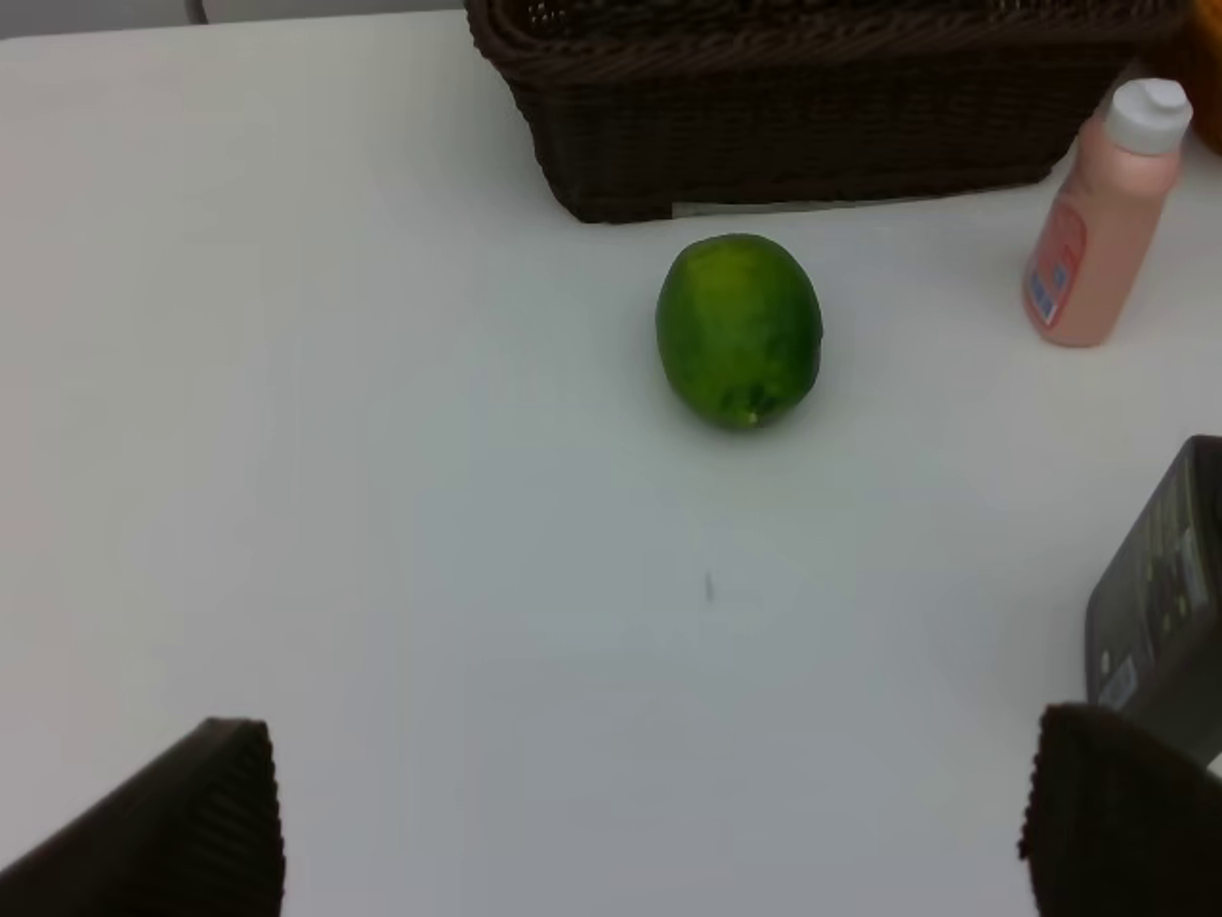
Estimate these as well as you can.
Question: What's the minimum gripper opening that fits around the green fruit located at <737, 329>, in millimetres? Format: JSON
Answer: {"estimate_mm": 61}

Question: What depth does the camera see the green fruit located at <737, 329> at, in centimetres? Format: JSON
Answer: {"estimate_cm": 41.8}

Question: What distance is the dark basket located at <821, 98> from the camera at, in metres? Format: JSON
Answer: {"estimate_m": 0.464}

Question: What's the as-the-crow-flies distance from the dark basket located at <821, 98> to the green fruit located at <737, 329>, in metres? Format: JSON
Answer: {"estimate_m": 0.113}

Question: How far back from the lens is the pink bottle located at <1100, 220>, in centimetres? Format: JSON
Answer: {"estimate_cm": 42.7}

